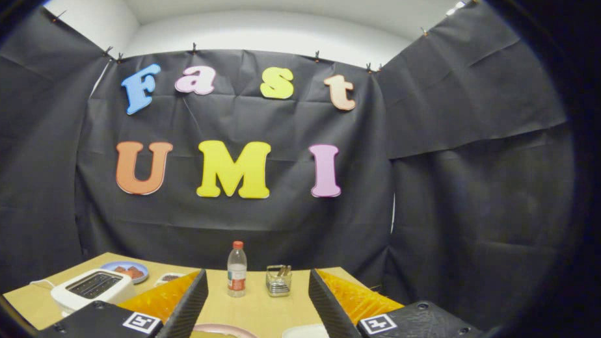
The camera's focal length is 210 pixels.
[INFO] lens-to-blue plate at [126, 270] distance: 0.490m
[INFO] the point at [408, 73] compared to the tabletop at [268, 320], nearer: The tabletop at [268, 320]
[INFO] the point at [270, 305] distance from lens: 0.515m
[INFO] the point at [232, 31] z distance from camera: 1.121m
